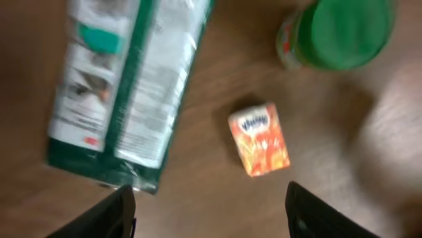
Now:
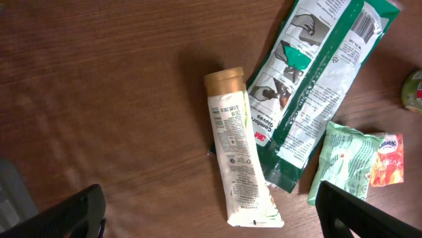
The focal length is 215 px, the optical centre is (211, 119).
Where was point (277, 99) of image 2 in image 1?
[93, 94]
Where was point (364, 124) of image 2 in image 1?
[235, 99]
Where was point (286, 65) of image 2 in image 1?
[88, 51]
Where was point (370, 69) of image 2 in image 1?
[226, 27]
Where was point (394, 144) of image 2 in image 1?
[265, 120]
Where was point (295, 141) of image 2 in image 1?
[136, 138]
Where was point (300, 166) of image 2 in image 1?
[154, 166]
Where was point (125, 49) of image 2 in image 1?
out of view
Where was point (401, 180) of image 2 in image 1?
[287, 163]
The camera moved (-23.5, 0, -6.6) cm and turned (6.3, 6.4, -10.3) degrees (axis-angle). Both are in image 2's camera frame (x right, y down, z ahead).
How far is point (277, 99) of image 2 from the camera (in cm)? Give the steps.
Match in image 1: (93, 94)
Lens distortion: small
Corrected for the turn = (93, 94) rotated by (-6.3, -6.4, 10.3) degrees = (66, 93)
Parallax in x = 66 - 277 = -211 px
Pixels from centre = 66 - 211 = -145 px
Depth = (focal length * move right - pixels from centre * move ahead) / parallax = (215 * (-23.5) - (-145) * (-6.6)) / (-211) = (-5052.5 - 957) / (-211) = -6009.5 / (-211) = 28.5 cm
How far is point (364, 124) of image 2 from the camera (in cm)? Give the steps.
Match in image 1: (235, 99)
Lens distortion: small
Corrected for the turn = (235, 99) rotated by (-6.3, -6.4, 10.3) degrees = (212, 125)
Parallax in x = 212 - 364 = -152 px
Pixels from centre = 212 - 211 = 1 px
Depth = (focal length * move right - pixels from centre * move ahead) / parallax = (215 * (-23.5) - 1 * (-6.6)) / (-152) = (-5052.5 - (-6.6)) / (-152) = -5045.9 / (-152) = 33.2 cm
